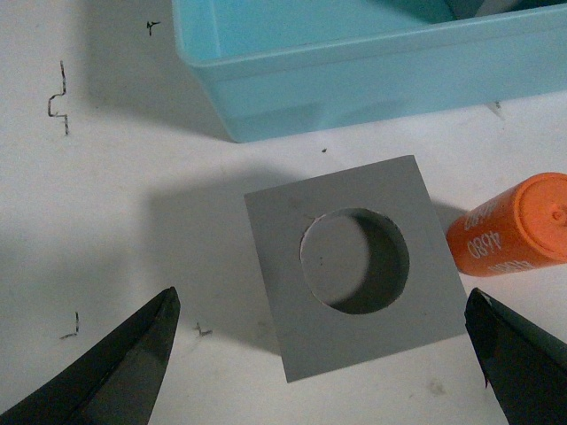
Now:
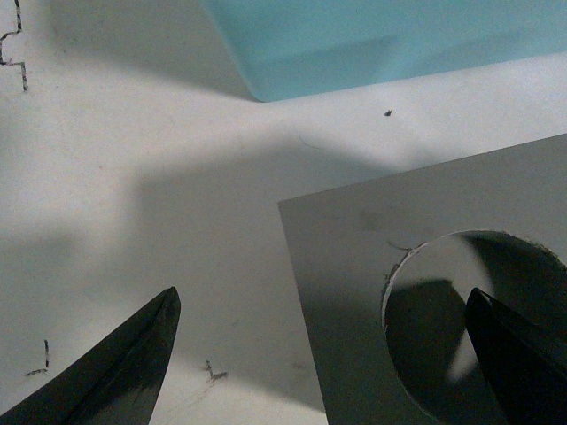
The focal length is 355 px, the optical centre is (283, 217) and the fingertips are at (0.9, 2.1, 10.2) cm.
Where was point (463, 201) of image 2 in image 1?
[345, 192]
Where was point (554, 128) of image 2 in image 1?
[428, 155]
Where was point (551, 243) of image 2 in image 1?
[389, 213]
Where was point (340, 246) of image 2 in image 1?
[278, 218]
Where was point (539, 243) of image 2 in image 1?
[383, 214]
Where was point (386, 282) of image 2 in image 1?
[302, 236]
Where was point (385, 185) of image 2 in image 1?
[304, 185]
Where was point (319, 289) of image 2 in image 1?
[266, 242]
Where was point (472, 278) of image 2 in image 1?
[356, 238]
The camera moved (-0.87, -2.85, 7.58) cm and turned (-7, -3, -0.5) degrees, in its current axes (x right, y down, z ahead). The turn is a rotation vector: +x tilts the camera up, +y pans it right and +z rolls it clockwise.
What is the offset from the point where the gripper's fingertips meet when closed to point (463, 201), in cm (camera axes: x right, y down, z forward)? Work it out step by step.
In image 1: (345, 192)
Lens distortion: small
With the camera's turn undone = (345, 192) rotated by (7, 3, 0.5) degrees = (366, 148)
Shift in x = 366 - 463 = -97 px
Pixels from centre = 366 - 283 = 83 px
Depth = (focal length · move right - pixels from centre · move ahead) / shift = (355 · (-0.87) - 83 · 7.58) / (-97) = (-308.85 - 629.14) / (-97) = -937.99 / (-97) = 9.7 cm
Right of the camera = (x - centre x) · depth / focal length = (463 - 283) · 9.7 / 355 = 4.9 cm
Down from the camera = (y - centre y) · depth / focal length = (201 - 217) · 9.7 / 355 = -0.4 cm
From the fingertips = (right, down, depth) - fingertips = (4.9, -0.4, 9.7) - (0.9, 2.1, 10.2) = (4.0, -2.5, -0.5) cm
Would the fingertips close on that exact spot? no
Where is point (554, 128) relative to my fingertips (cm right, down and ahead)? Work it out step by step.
In image 1: (428, 155)
Lens distortion: small
With the camera's turn undone = (428, 155) rotated by (7, 3, 0.5) degrees = (456, 108)
Shift in x = 456 - 554 = -98 px
Pixels from centre = 456 - 283 = 173 px
Depth = (focal length · move right - pixels from centre · move ahead) / shift = (355 · (-0.87) - 173 · 7.58) / (-98) = (-308.85 - 1311.34) / (-98) = -1620.19 / (-98) = 16.5 cm
Right of the camera ≈ 12.8 cm
Down from the camera ≈ -4.2 cm
From the fingertips = (right, down, depth) - fingertips = (12.8, -4.2, 16.5) - (0.9, 2.1, 10.2) = (11.9, -6.3, 6.3) cm
Would the fingertips close on that exact spot? no
